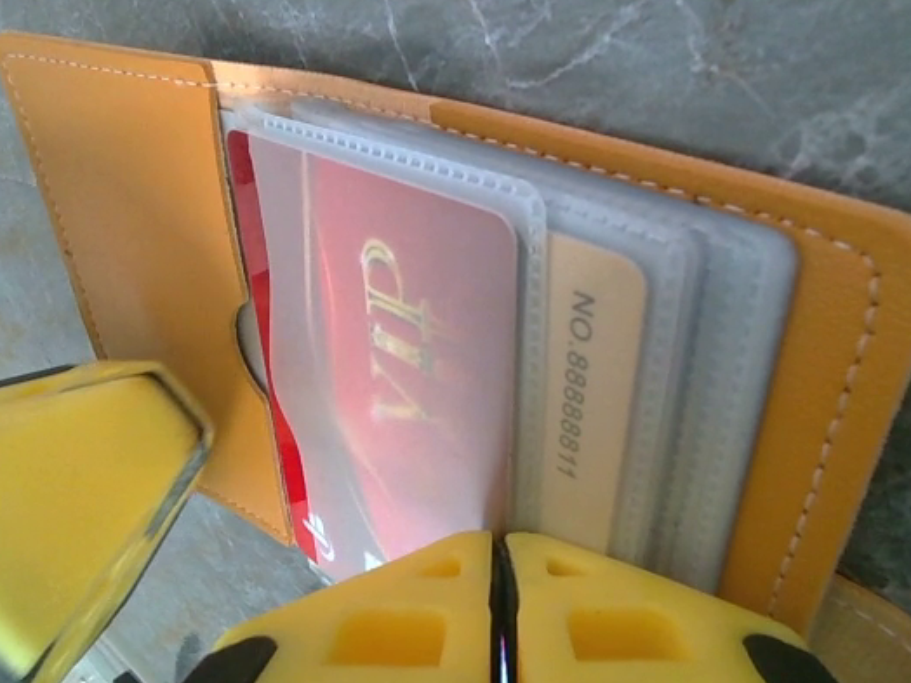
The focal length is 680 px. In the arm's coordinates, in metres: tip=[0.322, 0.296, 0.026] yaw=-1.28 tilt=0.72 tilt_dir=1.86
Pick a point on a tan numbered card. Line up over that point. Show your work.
Tan numbered card: at (595, 388)
Where the gripper would land: (560, 518)
Error right in the picture ≈ 0.012 m
Error up in the picture ≈ 0.033 m
Picture right, in the arm's axes = (cos(yaw), sin(yaw)) = (cos(-1.28), sin(-1.28)) = (0.287, -0.958)
Picture up, in the arm's axes = (-sin(yaw), cos(yaw)) = (0.958, 0.287)
Move = error right * picture right + error up * picture up = 0.012 * (0.287, -0.958) + 0.033 * (0.958, 0.287) = (0.035, -0.002) m
New position = tip + move = (0.322, 0.296) + (0.035, -0.002) = (0.357, 0.294) m
Distance to move = sqrt(0.035^2 + (-0.002)^2) = 0.035 m
Already lined up (within 0.02 m)? 0.035 >= 0.02, so no
